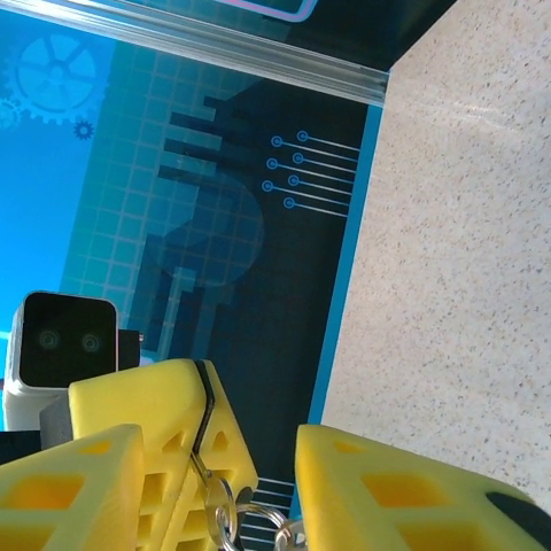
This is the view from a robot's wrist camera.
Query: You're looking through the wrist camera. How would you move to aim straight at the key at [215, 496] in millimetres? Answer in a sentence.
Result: Translate 1 millimetre to the left and 31 millimetres down.
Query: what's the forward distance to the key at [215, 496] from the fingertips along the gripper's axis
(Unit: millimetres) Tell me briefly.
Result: Around 12 millimetres forward.
